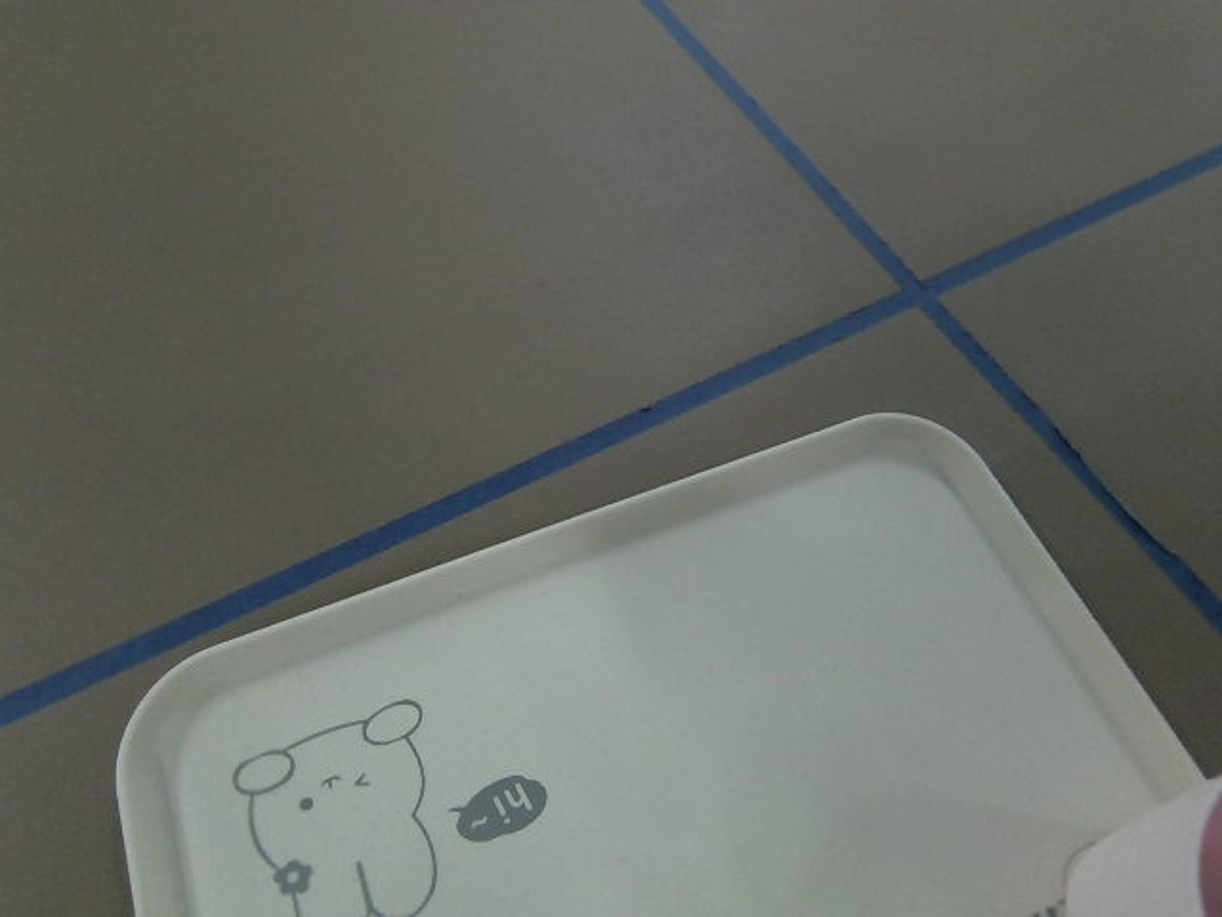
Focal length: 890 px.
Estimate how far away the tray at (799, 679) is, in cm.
29.4
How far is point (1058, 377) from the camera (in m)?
0.363
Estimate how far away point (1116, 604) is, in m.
0.315
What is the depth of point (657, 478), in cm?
33.6
